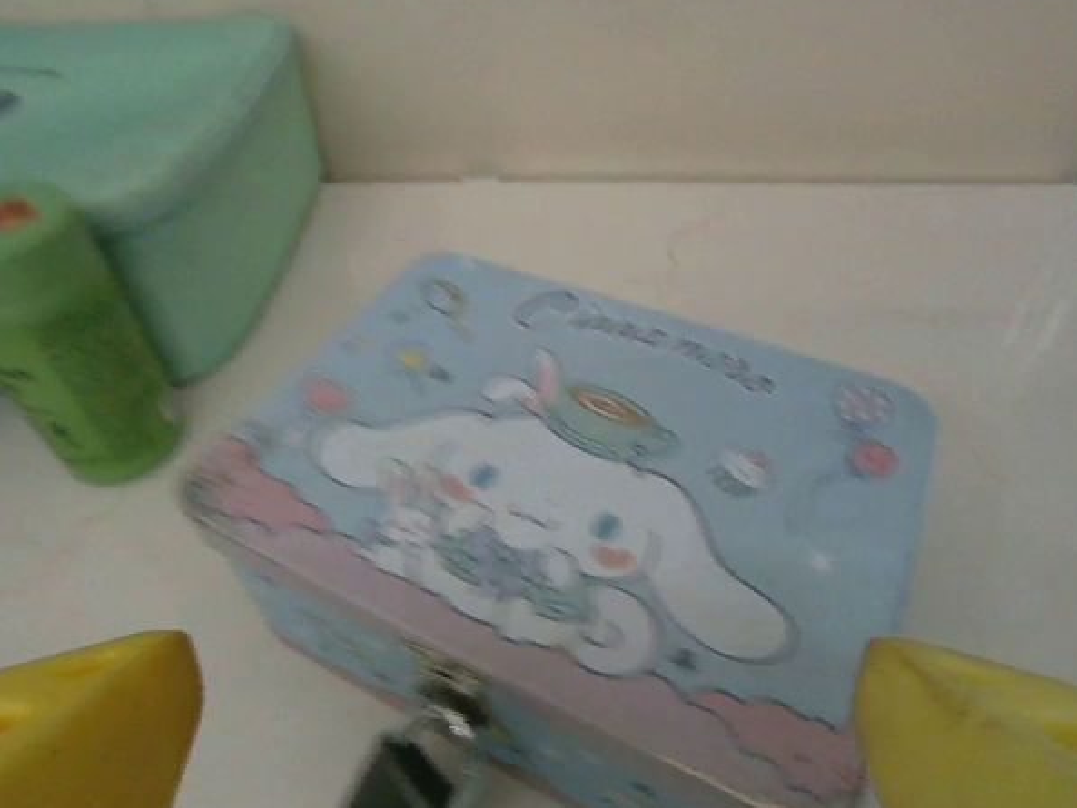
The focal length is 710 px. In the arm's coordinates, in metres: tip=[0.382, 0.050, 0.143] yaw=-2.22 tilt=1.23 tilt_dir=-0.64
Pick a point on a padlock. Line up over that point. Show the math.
Padlock: at (416, 783)
Spot straight below the gripper: (532, 797)
Gap right in the picture: about -0.030 m
Gap up in the picture: about 0.016 m
Picture right, in the arm's axes = (cos(yaw), sin(yaw)) = (cos(-2.22), sin(-2.22)) = (-0.605, -0.797)
Picture up, in the arm's axes = (-sin(yaw), cos(yaw)) = (0.797, -0.605)
Move = gap right * picture right + gap up * picture up = -0.030 * (-0.605, -0.797) + 0.016 * (0.797, -0.605) = (0.031, 0.014) m
Goal = tip + move = (0.382, 0.050) + (0.031, 0.014) = (0.413, 0.064) m
Distance to move = sqrt(0.031^2 + 0.014^2) = 0.034 m
Already lined up (within 0.02 m)? 0.034 >= 0.02, so no
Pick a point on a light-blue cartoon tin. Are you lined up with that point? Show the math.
Light-blue cartoon tin: at (669, 471)
Spot straight below the gripper: (532, 797)
Gap right in the picture: about 0.036 m
Gap up in the picture: about 0.077 m
Picture right, in the arm's axes = (cos(yaw), sin(yaw)) = (cos(-2.22), sin(-2.22)) = (-0.605, -0.797)
Picture up, in the arm's axes = (-sin(yaw), cos(yaw)) = (0.797, -0.605)
Move = gap right * picture right + gap up * picture up = 0.036 * (-0.605, -0.797) + 0.077 * (0.797, -0.605) = (0.040, -0.075) m
Goal = tip + move = (0.382, 0.050) + (0.040, -0.075) = (0.422, -0.025) m
Distance to move = sqrt(0.040^2 + (-0.075)^2) = 0.085 m
Lined up (within 0.02 m)? 0.085 >= 0.02, so no
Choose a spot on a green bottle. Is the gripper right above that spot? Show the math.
Green bottle: at (59, 335)
Spot straight below the gripper: (532, 797)
Gap right in the picture: about -0.155 m
Gap up in the picture: about 0.138 m
Picture right, in the arm's axes = (cos(yaw), sin(yaw)) = (cos(-2.22), sin(-2.22)) = (-0.605, -0.797)
Picture up, in the arm's axes = (-sin(yaw), cos(yaw)) = (0.797, -0.605)
Move = gap right * picture right + gap up * picture up = -0.155 * (-0.605, -0.797) + 0.138 * (0.797, -0.605) = (0.204, 0.040) m
Goal = tip + move = (0.382, 0.050) + (0.204, 0.040) = (0.586, 0.090) m
Distance to move = sqrt(0.204^2 + 0.040^2) = 0.208 m
Lined up (within 0.02 m)? 0.208 >= 0.02, so no
